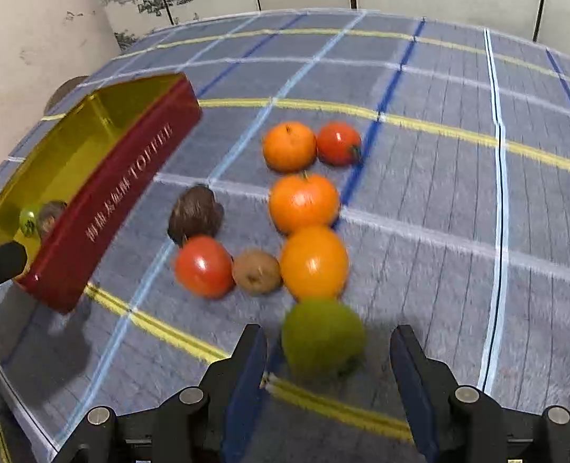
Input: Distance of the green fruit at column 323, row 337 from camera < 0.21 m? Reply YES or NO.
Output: YES.
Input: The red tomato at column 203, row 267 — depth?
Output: ~0.168 m.
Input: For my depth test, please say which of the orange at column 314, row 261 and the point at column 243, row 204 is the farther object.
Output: The point at column 243, row 204.
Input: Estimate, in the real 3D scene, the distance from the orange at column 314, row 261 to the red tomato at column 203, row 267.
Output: ~0.060 m.
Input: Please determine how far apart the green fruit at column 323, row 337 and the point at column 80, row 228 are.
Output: ~0.187 m.
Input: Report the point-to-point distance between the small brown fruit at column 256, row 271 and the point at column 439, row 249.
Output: ~0.104 m.
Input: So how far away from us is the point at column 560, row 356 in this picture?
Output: ~0.116 m.
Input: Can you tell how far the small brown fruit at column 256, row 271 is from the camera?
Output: ~0.163 m.
